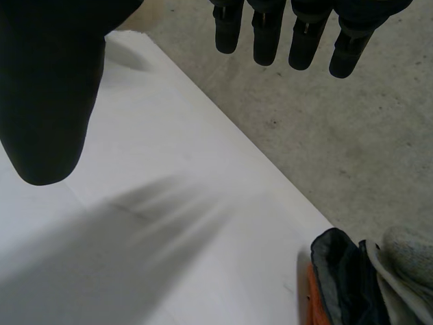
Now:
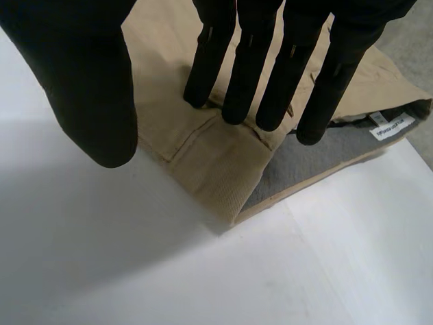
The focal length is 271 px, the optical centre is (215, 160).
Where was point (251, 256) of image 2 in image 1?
out of view
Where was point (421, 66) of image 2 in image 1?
[260, 94]
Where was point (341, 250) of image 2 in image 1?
[196, 295]
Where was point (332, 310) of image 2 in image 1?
out of view
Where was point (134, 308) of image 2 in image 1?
out of view
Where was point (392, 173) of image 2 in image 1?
[247, 195]
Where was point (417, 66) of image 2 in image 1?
[257, 95]
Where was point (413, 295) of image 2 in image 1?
[263, 305]
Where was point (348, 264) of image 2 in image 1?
[203, 305]
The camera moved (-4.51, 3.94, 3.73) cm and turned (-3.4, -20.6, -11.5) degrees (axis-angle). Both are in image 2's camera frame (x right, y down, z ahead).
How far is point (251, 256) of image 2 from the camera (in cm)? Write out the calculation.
Same point in image 1: out of view, so can't triangulate
Estimated depth ≈ 14.1 cm
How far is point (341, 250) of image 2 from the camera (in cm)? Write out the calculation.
Same point in image 1: (196, 295)
Lens distortion: small
Corrected for the turn = (196, 295) rotated by (3.4, 20.6, 11.5) degrees = (269, 282)
Shift in x = 269 - 341 = -72 px
Pixels from centre = 269 - 215 = 54 px
Depth = (focal length × move right - pixels from centre × move ahead) / shift = (271 × (-4.51) - 54 × 3.73) / (-72) = (-1222.21 - 201.42) / (-72) = -1423.63 / (-72) = 19.8 cm
